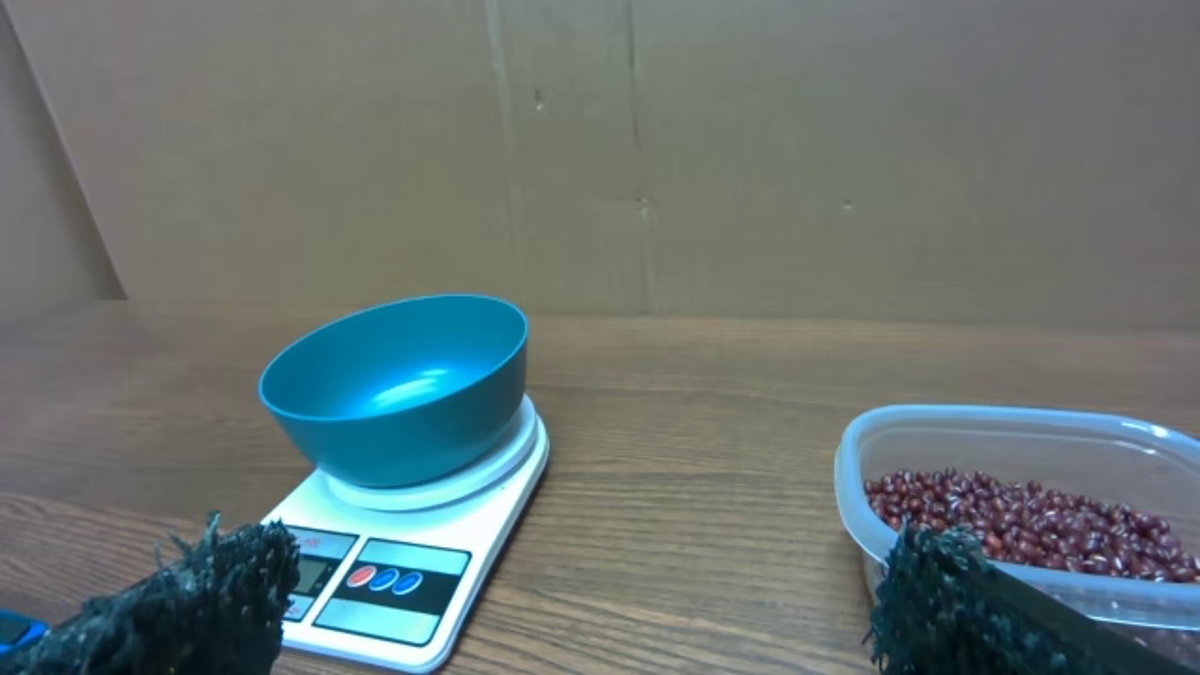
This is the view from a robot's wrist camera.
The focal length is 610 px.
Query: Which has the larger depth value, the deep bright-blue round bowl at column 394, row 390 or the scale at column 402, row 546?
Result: The deep bright-blue round bowl
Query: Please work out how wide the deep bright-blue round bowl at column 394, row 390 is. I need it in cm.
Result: 13.9 centimetres
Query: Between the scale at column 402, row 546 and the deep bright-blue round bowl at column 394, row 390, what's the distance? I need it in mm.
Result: 144 millimetres
